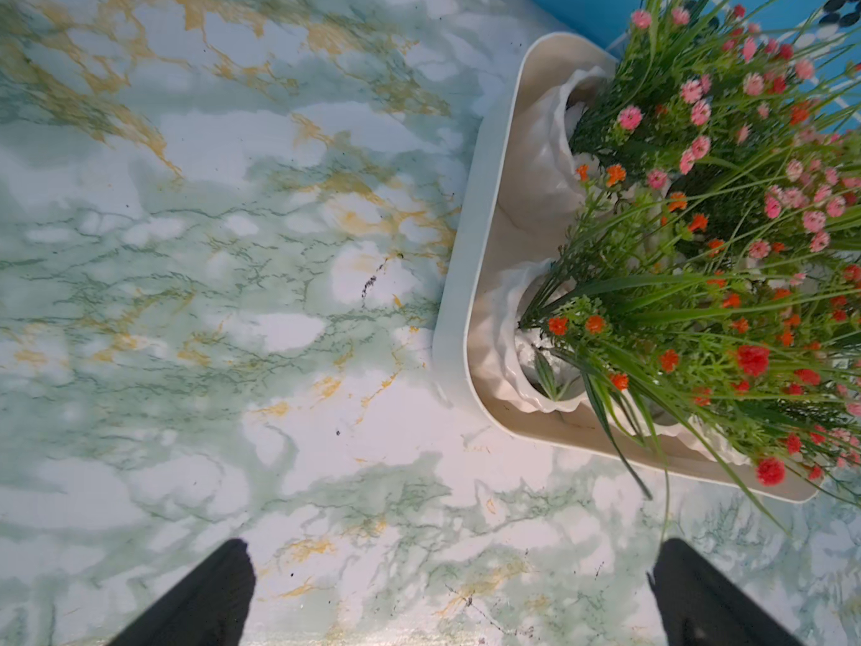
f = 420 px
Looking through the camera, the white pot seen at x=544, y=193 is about 28.7 cm away.
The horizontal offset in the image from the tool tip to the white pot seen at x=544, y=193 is 6.8 cm to the right.
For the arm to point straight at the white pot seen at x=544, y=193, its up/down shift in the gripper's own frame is 3.4 cm up.
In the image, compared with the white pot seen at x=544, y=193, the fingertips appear lower.
